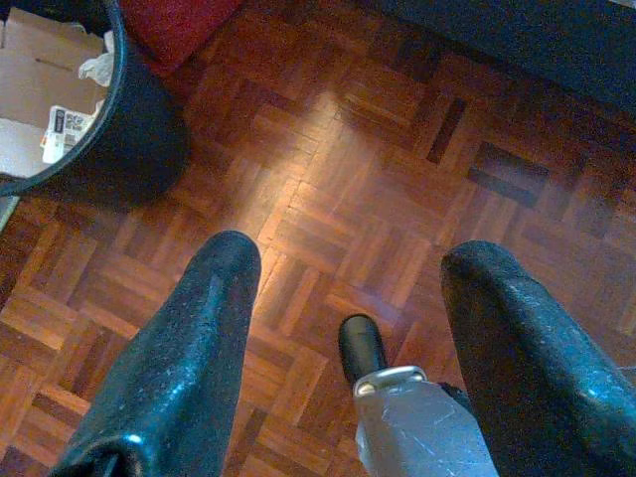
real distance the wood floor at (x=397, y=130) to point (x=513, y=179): 215 millimetres
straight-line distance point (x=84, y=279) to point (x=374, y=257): 510 millimetres
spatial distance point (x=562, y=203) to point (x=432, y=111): 272 millimetres
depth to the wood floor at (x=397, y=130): 706 millimetres
